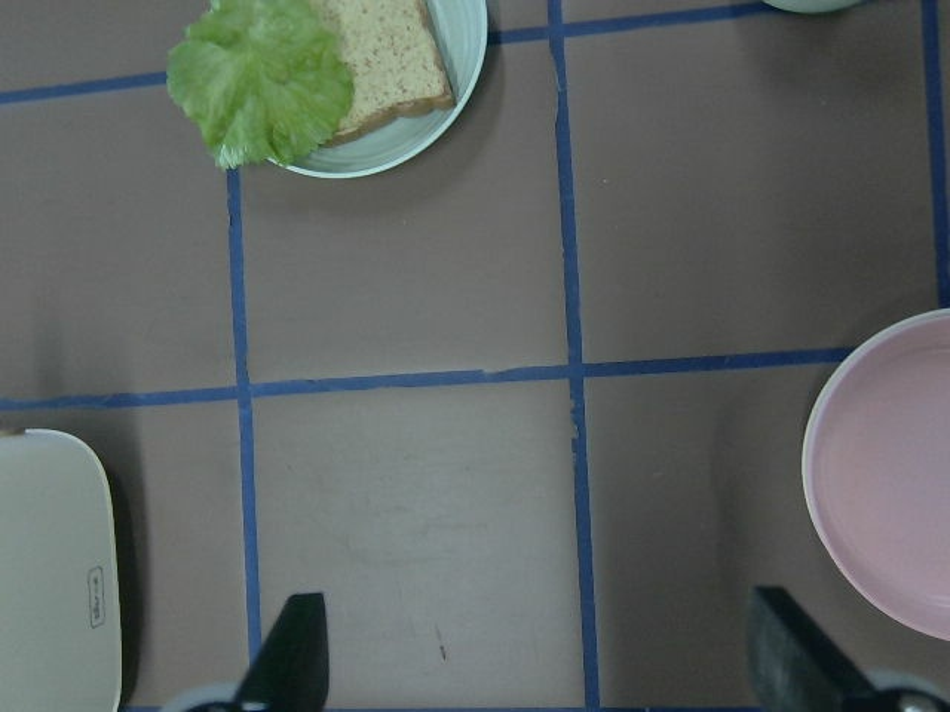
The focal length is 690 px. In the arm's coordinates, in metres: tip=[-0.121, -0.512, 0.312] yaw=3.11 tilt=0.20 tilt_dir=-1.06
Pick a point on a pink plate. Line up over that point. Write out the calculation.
Pink plate: pixel (876, 456)
Going straight down, the gripper lands at: (551, 467)
Error right in the picture ≈ 0.211 m
Error up in the picture ≈ 0.005 m
Picture right, in the arm's axes = (cos(yaw), sin(yaw)) = (cos(3.11), sin(3.11)) = (-1.000, 0.032)
Picture up, in the arm's axes = (-sin(yaw), cos(yaw)) = (-0.032, -1.000)
Move = error right × picture right + error up × picture up = 0.211 × (-1.000, 0.032) + 0.005 × (-0.032, -1.000) = (-0.211, 0.002) m
New position = tip + move = (-0.121, -0.512) + (-0.211, 0.002) = (-0.332, -0.510) m
Length of the move = √((-0.211)² + 0.002²) = 0.211 m
Already lined up (within 0.02 m)? 0.211 ≥ 0.02, so no
